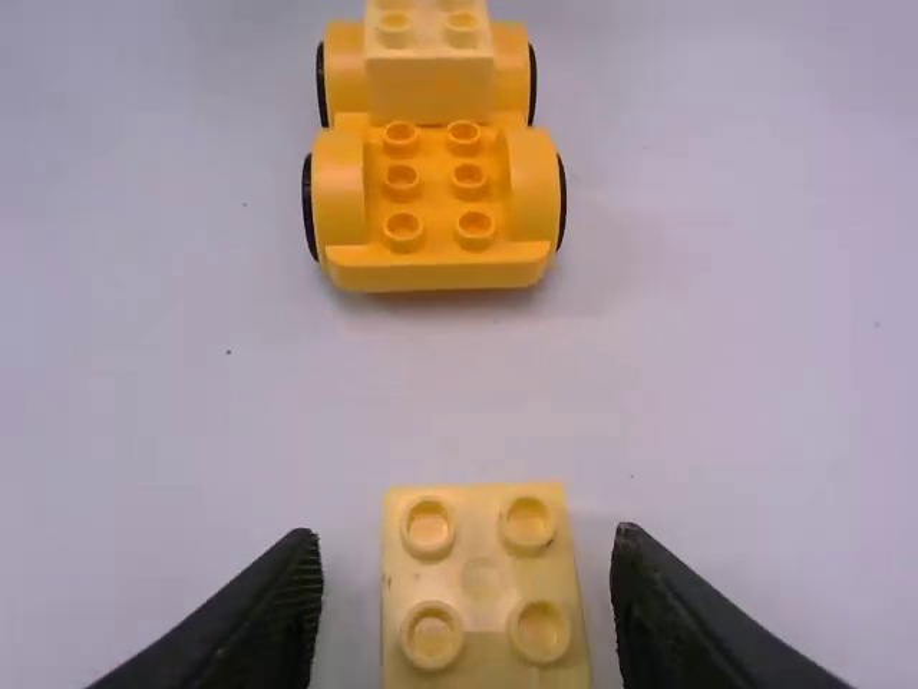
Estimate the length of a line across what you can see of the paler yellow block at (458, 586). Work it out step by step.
Physical size ≈ 3.2 cm
Opposite edges: (382, 586), (578, 586)
Size in pixels = 578 − 382 = 196 px
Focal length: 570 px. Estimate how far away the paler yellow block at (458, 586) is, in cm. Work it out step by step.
Distance = focal length × physical size / size in pixels = 570 × 3.2 / 196 = 9.3 cm
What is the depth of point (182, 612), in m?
0.103
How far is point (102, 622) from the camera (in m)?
0.101
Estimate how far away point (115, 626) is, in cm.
10.1
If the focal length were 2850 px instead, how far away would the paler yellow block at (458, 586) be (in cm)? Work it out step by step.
Distance = focal length × physical size / size in pixels = 2850 × 3.2 / 196 = 46.5 cm
